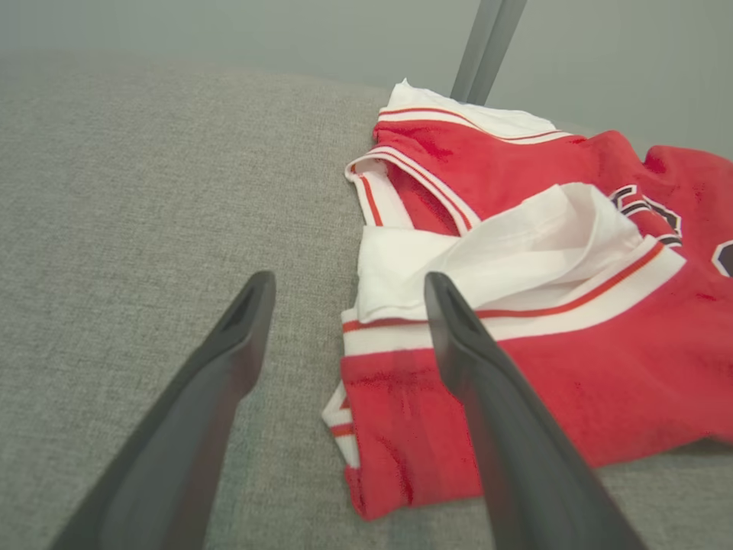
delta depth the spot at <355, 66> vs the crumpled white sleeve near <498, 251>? Roughly 44.6 cm.
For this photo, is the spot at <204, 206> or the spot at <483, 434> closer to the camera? Should be the spot at <483, 434>.
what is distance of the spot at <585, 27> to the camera I'd estimate 57.5 cm.
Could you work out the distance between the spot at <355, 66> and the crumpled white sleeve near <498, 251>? I'd say 56.2 cm.
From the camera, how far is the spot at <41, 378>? 11.4 cm, roughly.
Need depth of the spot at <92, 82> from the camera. That's 25.4 cm.
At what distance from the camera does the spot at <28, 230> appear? About 15.0 cm from the camera.
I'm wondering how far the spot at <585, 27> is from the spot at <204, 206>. Approximately 67.7 cm.
